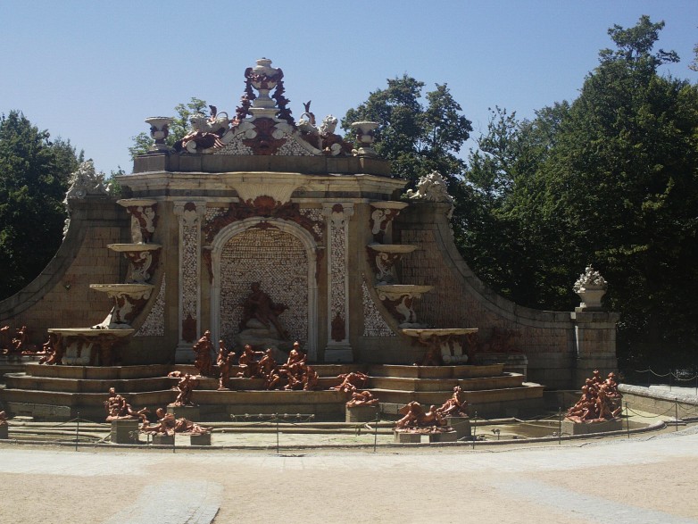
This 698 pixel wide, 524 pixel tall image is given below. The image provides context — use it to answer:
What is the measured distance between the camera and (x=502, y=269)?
133 feet

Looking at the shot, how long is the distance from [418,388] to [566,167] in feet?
48.9

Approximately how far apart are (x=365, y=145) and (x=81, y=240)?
907 cm

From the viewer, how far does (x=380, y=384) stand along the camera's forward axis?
27152 mm

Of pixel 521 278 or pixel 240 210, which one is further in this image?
pixel 521 278

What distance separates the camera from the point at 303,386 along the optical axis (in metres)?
26.4

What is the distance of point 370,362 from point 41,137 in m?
22.6

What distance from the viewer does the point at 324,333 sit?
29.0 metres

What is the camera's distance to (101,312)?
30098 mm

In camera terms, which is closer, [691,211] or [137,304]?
[137,304]

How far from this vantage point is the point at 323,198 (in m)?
29.2

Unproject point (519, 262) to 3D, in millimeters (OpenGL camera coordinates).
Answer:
(6795, 2, -40207)

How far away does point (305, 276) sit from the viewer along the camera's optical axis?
29350 millimetres

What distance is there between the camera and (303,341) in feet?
95.8

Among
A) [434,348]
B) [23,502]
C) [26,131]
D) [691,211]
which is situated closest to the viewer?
[23,502]

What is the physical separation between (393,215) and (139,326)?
804 centimetres

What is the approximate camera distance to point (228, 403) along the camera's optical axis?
25962 mm

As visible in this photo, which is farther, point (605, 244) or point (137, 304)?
point (605, 244)

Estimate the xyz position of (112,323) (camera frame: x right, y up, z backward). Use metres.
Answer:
(-6.60, -1.71, -27.97)

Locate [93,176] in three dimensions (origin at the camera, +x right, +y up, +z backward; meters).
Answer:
(-7.95, 2.66, -31.12)

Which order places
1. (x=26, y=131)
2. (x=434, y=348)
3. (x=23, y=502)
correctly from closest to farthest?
(x=23, y=502) < (x=434, y=348) < (x=26, y=131)

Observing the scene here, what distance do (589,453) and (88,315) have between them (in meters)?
16.5

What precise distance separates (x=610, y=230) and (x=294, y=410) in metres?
16.5
